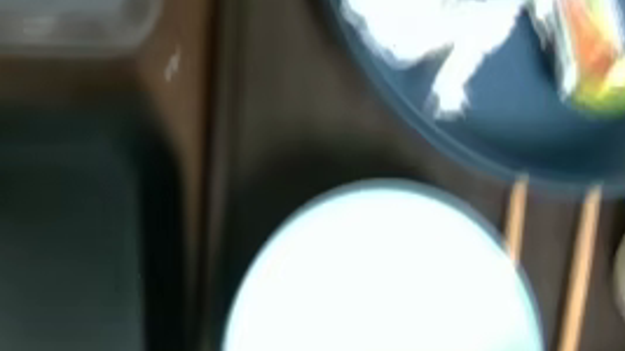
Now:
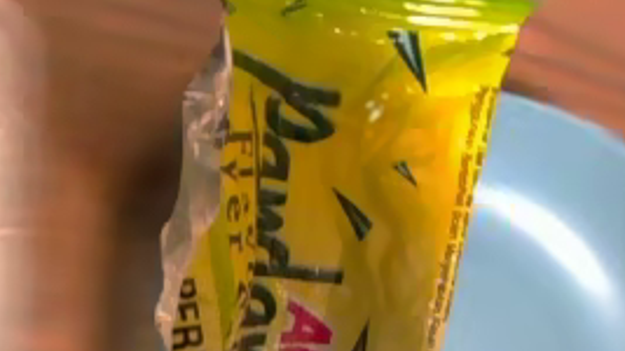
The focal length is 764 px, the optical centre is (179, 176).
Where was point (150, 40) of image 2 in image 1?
out of view
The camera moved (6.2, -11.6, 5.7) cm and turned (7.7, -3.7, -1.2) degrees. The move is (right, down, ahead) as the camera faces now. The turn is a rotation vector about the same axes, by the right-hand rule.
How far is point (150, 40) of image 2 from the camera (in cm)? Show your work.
Same point in image 1: out of view, so can't triangulate
Estimated depth ≈ 30.3 cm
